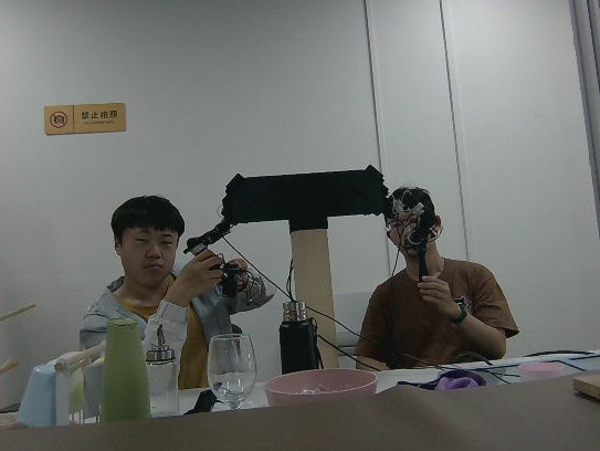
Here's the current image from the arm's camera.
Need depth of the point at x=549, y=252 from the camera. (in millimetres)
2759 mm from the camera.
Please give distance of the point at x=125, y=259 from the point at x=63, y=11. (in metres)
Close to 1.902 m.
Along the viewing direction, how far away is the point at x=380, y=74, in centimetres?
Close to 282.5 cm.
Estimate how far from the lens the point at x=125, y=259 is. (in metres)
1.478 m, roughly.
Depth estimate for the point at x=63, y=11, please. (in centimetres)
It's roughly 272.0 cm from the lens.
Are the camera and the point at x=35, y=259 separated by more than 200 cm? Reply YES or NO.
YES.
